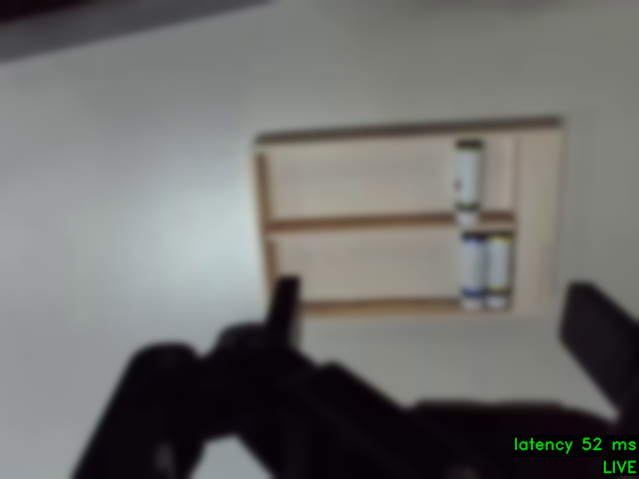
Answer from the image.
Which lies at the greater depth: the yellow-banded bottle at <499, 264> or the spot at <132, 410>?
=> the yellow-banded bottle at <499, 264>
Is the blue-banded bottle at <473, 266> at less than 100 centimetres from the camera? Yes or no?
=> yes
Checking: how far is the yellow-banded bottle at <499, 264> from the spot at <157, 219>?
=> about 34.5 centimetres
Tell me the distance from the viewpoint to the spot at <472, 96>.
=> about 44.8 centimetres
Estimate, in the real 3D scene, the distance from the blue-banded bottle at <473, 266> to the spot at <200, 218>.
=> about 27.8 centimetres
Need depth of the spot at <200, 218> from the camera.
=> about 50.2 centimetres
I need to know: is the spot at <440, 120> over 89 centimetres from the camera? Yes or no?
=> no
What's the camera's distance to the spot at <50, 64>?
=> about 46.5 centimetres
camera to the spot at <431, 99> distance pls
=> about 45.1 centimetres
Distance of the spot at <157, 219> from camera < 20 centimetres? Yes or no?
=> no
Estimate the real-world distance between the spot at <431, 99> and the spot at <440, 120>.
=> about 2.2 centimetres
